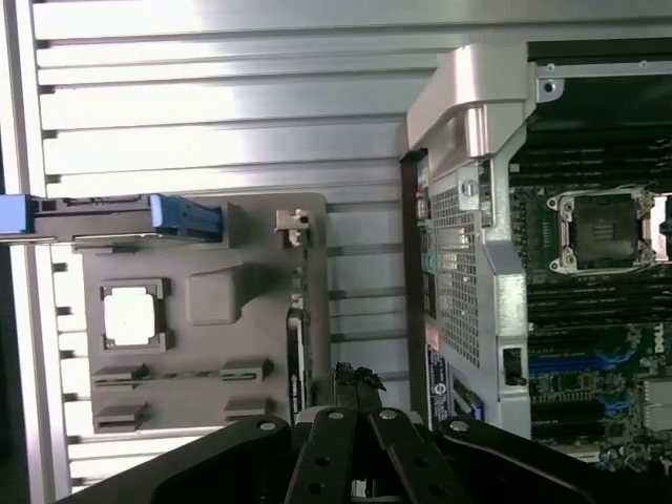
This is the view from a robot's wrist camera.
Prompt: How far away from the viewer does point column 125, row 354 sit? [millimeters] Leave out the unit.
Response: 360

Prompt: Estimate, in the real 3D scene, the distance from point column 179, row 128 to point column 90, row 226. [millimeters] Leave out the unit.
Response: 184

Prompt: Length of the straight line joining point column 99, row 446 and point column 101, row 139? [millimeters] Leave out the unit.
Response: 284

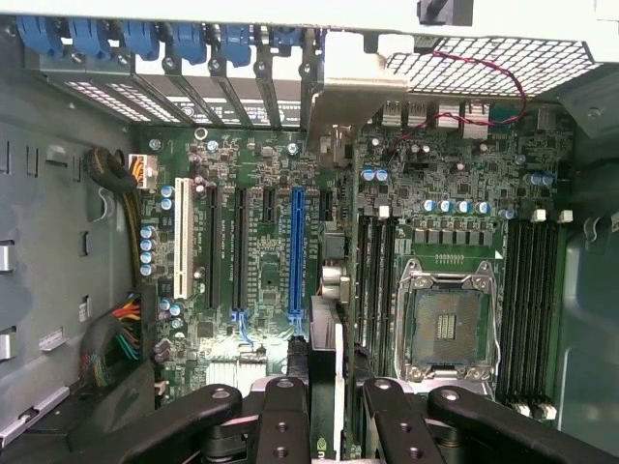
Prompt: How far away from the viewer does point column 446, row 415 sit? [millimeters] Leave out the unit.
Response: 96

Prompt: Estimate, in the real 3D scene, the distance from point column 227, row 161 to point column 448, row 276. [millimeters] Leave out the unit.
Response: 185

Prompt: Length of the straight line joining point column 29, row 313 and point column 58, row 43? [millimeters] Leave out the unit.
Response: 123

